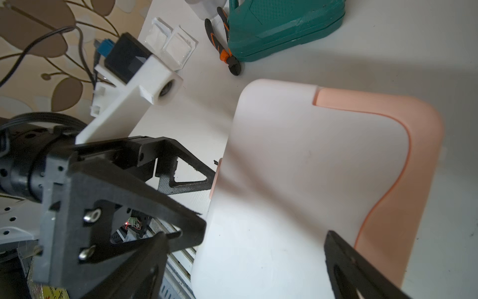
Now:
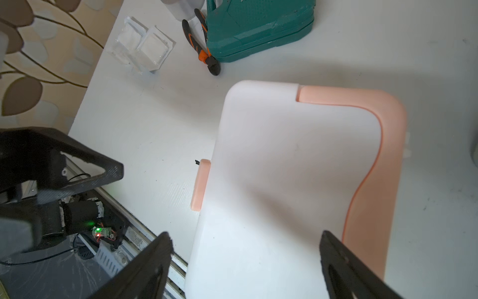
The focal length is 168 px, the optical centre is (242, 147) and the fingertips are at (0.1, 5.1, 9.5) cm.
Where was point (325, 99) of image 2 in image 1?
[345, 104]
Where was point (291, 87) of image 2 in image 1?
[308, 88]
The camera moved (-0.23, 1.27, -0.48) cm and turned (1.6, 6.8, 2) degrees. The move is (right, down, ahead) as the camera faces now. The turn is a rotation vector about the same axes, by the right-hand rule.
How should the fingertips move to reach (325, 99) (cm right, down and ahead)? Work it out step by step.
In image 1: (345, 104)
Lens distortion: small
Corrected for the turn = (345, 104) rotated by (-1.6, -6.8, -2) degrees = (317, 108)
Parallax in y = 108 - 99 = 9 px, too small to triangulate
Depth ≈ 13.3 cm
Right of the camera ≈ 6.6 cm
Down from the camera ≈ -3.5 cm
From the fingertips = (right, down, depth) - fingertips = (6.6, -3.5, 13.3) - (0.1, 5.1, 9.5) = (6.5, -8.6, 3.8) cm
If I closed now, would that point be between the fingertips? no
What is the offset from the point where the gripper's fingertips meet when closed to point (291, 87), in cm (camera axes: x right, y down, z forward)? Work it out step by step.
In image 1: (308, 88)
Lens distortion: small
Corrected for the turn = (308, 88) rotated by (-1.6, -6.8, -2) degrees = (284, 93)
Parallax in x = 284 - 291 = -7 px, too small to triangulate
Depth ≈ 14.5 cm
Right of the camera ≈ 4.2 cm
Down from the camera ≈ -4.8 cm
From the fingertips = (right, down, depth) - fingertips = (4.2, -4.8, 14.5) - (0.1, 5.1, 9.5) = (4.1, -9.9, 5.0) cm
If I closed now, would that point be between the fingertips? no
